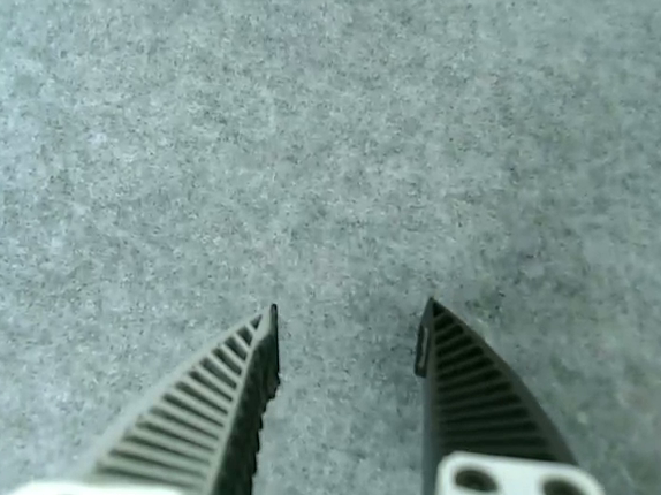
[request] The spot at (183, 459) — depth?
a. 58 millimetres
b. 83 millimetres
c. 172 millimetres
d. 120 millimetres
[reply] b.
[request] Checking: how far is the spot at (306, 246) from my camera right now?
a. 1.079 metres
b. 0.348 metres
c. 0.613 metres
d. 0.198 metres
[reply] d.
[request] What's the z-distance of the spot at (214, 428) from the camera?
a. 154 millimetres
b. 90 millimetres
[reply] b.
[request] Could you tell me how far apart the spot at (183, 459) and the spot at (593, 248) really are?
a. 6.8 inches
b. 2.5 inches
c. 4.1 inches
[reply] a.
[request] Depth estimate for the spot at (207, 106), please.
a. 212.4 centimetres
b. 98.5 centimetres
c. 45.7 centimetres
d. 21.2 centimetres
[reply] d.
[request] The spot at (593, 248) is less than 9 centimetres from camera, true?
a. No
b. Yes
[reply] a.
